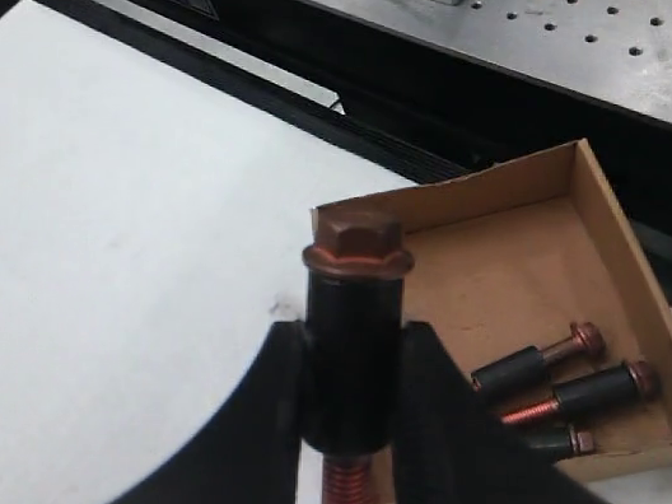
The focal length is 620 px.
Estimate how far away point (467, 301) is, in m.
0.353
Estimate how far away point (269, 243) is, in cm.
41.5
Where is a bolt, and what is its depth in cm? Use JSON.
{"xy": [630, 382], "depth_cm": 29.7}
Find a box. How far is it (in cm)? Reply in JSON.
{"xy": [526, 248], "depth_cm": 36.2}
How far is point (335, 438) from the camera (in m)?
0.108
